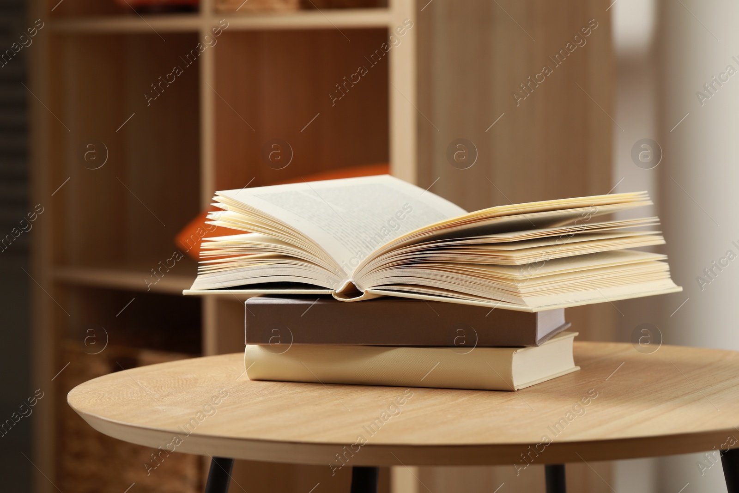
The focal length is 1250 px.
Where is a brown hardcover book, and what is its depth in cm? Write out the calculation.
Position in the image: (393, 324)
Edges: (247, 319), (568, 326)
Size in the image = √((568 − 247)² + (326 − 319)²) = 321 px
True size ≈ 18.7 cm
Depth = focal length × true size ÷ size in the image = 1250 × 18.7 ÷ 321 = 72.8 cm
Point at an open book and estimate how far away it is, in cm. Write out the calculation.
Position in the image: (428, 245)
Edges: (206, 241), (664, 256)
Size in the image = √((664 − 206)² + (256 − 241)²) = 458 px
True size ≈ 27.1 cm
Depth = focal length × true size ÷ size in the image = 1250 × 27.1 ÷ 458 = 74.0 cm
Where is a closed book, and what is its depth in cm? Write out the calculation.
Position in the image: (415, 364)
Edges: (247, 364), (578, 367)
Size in the image = √((578 − 247)² + (367 − 364)²) = 331 px
True size ≈ 19.4 cm
Depth = focal length × true size ÷ size in the image = 1250 × 19.4 ÷ 331 = 73.3 cm
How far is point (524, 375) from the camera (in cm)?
72.6
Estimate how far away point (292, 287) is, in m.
0.765
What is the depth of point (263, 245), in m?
0.755
